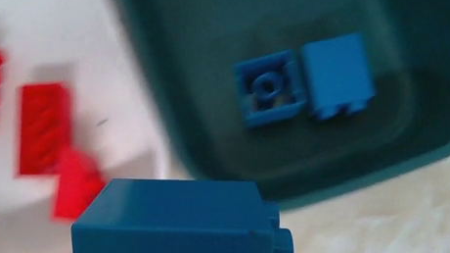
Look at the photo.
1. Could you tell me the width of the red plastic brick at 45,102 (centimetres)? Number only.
3.4
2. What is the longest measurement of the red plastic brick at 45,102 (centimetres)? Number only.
6.1
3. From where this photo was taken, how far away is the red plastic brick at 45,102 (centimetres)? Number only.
25.9
